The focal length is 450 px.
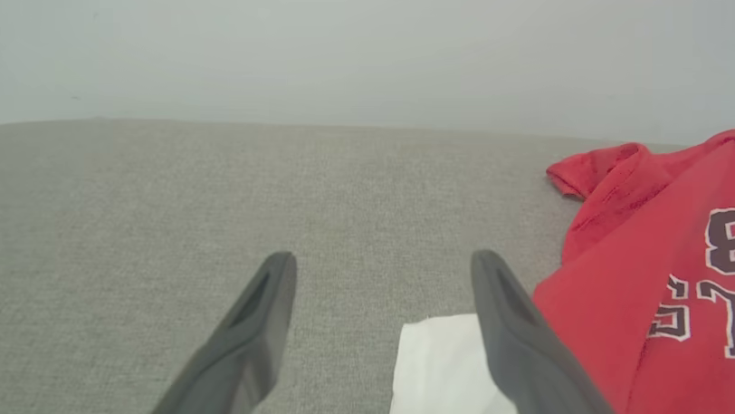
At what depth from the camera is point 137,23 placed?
57.4 centimetres

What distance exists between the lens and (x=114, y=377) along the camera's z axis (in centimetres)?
20.9

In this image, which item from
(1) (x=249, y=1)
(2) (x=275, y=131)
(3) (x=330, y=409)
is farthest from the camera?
(1) (x=249, y=1)

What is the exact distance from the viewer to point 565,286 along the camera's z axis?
229 mm

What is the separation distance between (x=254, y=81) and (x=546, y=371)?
0.608 metres

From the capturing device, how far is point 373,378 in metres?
0.210

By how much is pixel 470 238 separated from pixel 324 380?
5.41 inches

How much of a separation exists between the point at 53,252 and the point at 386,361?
21.3 centimetres

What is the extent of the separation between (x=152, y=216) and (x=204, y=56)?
0.360m

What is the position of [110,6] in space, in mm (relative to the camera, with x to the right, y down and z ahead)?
(-310, -242, 563)

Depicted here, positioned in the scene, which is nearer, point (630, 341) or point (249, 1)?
point (630, 341)

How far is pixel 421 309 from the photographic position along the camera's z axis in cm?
24.3

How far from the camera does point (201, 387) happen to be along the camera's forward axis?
0.228 feet

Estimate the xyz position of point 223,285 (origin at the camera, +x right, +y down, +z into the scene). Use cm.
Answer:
(-8.2, 4.5, 25.4)

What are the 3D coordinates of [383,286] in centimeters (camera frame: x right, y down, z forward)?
(0.9, 4.6, 25.6)

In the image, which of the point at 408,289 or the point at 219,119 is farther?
the point at 219,119

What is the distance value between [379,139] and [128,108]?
411mm

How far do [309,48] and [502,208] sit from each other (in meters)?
0.378

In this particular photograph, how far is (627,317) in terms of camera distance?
0.211 meters

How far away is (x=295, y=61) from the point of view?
59.8 centimetres

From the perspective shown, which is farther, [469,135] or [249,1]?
[249,1]

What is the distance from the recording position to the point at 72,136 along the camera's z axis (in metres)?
0.414

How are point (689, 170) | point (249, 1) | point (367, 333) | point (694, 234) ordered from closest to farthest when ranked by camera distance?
point (367, 333) < point (694, 234) < point (689, 170) < point (249, 1)
